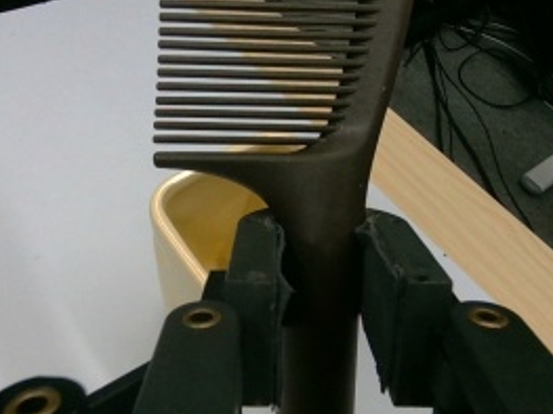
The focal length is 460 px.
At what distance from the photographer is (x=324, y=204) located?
94 millimetres

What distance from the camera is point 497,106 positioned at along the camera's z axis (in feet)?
4.860

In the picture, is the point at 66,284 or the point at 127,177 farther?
the point at 127,177

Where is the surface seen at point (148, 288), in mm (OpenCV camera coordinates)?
(-79, 51, 282)

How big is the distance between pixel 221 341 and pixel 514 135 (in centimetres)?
155.8

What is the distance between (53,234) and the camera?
295 mm

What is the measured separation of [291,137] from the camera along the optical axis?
9.5cm

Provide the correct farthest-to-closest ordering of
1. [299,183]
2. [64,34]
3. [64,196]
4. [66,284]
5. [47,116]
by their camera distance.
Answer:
[64,34] > [47,116] > [64,196] > [66,284] > [299,183]

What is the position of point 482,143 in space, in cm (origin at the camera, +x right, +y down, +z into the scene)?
(61.9, -18.9, 137.0)

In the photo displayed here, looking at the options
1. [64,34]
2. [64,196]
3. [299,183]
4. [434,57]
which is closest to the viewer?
[299,183]

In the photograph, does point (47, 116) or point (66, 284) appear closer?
point (66, 284)

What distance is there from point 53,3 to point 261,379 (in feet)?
1.537

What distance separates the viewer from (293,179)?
0.093m

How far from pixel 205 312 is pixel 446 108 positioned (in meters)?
1.510

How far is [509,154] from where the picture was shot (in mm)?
1360

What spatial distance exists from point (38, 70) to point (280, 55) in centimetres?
35.8

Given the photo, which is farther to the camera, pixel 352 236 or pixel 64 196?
pixel 64 196

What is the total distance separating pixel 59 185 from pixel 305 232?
0.897ft

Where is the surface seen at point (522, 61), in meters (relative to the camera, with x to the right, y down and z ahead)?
(0.886, -0.522, 1.644)

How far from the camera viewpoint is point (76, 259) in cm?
28.7

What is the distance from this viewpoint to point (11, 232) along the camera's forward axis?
29.3 cm

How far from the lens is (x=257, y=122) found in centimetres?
9.5

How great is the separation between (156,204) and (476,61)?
168.7 cm
